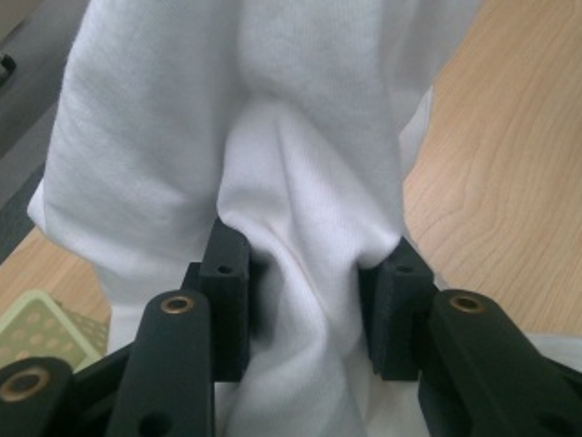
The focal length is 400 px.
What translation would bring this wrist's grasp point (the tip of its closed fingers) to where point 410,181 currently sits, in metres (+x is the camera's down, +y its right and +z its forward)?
(-0.038, 0.095, 0.213)

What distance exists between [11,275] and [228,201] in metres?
0.403

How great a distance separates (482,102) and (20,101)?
175.4cm

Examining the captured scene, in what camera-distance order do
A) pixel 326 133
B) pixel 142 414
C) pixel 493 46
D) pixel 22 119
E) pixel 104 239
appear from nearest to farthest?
pixel 142 414, pixel 326 133, pixel 104 239, pixel 493 46, pixel 22 119

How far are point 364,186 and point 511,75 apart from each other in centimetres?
33.5

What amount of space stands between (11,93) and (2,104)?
0.193 ft

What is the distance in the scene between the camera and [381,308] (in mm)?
82

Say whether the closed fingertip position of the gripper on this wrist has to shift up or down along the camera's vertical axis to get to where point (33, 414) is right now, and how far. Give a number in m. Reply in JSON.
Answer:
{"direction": "down", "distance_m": 0.018}

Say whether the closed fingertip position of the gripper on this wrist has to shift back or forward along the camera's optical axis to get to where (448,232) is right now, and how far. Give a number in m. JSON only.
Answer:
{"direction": "forward", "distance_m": 0.188}

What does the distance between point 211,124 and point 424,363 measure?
6.5cm

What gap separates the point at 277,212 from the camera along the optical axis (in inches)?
3.46

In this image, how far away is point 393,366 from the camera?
83 millimetres

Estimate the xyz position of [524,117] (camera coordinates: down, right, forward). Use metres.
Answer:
(-0.080, 0.184, 0.327)

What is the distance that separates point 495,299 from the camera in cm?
27.5

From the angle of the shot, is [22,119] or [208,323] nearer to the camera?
[208,323]

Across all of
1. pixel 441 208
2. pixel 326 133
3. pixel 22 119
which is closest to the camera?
pixel 326 133

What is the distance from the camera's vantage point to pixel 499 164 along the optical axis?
315 mm

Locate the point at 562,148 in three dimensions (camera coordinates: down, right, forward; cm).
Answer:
(-5.2, 20.2, 31.0)

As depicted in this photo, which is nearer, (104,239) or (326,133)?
(326,133)

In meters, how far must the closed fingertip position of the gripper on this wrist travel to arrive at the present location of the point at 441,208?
0.228

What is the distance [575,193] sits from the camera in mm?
294

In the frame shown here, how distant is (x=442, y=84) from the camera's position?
1.178ft

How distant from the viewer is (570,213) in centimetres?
28.8

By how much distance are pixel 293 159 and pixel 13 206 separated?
1.515 m

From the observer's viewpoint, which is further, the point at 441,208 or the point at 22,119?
the point at 22,119

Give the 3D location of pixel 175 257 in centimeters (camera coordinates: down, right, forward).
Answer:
(1.2, -3.5, 11.5)

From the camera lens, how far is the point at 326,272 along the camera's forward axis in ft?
0.272
